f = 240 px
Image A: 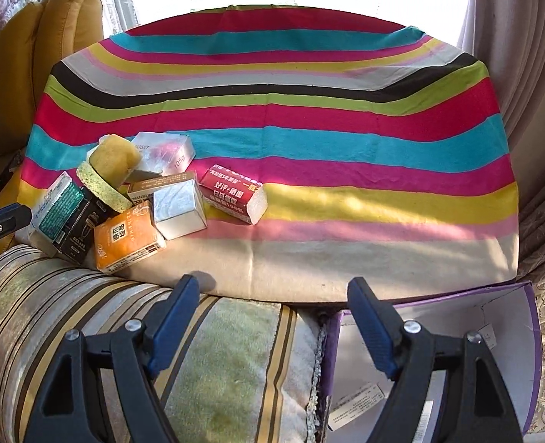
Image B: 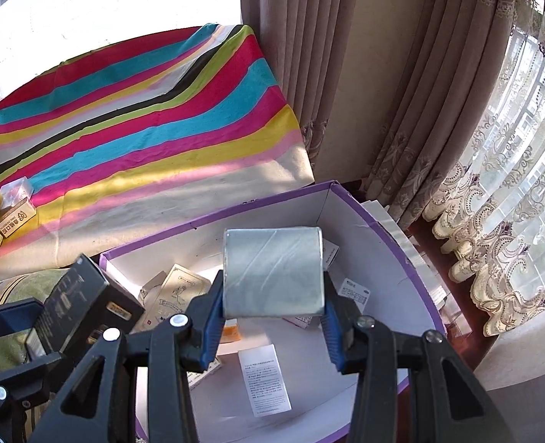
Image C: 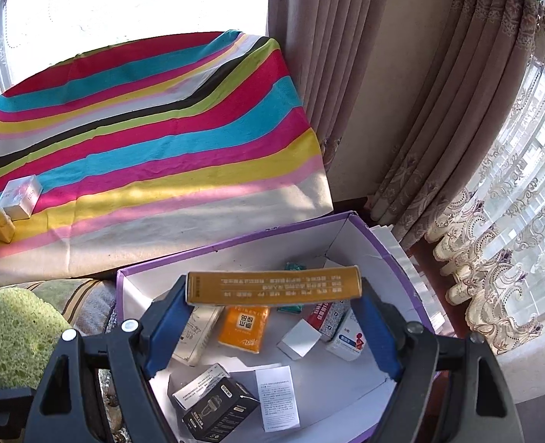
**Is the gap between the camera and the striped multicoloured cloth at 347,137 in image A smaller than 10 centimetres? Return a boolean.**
False

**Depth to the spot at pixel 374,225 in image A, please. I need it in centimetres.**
22.4 centimetres.

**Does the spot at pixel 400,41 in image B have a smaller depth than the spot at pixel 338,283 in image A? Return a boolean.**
False

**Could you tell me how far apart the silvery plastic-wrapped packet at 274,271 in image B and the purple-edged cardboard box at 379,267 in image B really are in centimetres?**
21.6 centimetres.

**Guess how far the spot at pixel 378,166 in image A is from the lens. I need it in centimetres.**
26.9 centimetres.

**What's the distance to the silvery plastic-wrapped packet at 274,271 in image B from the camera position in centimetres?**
9.7 centimetres.

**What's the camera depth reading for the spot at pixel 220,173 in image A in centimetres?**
20.9 centimetres.

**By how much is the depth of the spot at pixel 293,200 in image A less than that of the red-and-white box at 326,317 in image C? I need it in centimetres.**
4.6 centimetres.

